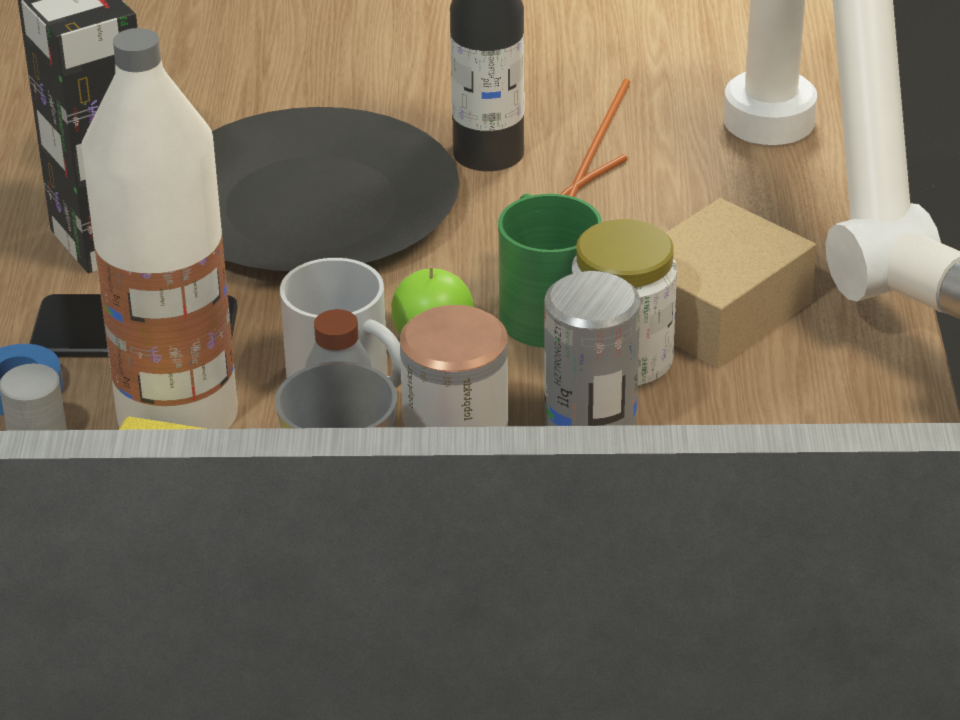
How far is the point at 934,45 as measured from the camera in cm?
353.9

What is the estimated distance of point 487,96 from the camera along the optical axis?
2005mm

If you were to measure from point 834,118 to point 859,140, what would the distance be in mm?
292

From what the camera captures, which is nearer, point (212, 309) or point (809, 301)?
point (212, 309)

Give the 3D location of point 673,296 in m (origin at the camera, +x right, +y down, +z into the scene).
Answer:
(0.140, -0.046, 1.786)

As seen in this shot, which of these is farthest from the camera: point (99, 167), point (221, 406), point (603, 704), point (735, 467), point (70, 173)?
point (70, 173)

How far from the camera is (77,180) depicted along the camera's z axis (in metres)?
1.886

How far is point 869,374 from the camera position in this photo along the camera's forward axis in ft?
5.983

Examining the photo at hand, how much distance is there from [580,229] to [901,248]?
0.798ft

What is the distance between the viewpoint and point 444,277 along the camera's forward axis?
6.012 feet

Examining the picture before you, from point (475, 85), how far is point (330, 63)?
23.5 cm

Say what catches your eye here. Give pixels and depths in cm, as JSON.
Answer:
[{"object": "bottle", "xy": [159, 245], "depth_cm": 165.7}]

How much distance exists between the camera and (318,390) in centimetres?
167.7

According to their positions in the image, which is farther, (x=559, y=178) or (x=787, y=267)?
(x=559, y=178)

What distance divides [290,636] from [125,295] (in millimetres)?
567

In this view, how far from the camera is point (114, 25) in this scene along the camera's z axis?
1.831 meters

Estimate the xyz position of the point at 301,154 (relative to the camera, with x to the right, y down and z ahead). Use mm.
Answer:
(-150, -172, 2065)

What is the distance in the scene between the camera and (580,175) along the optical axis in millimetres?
2031
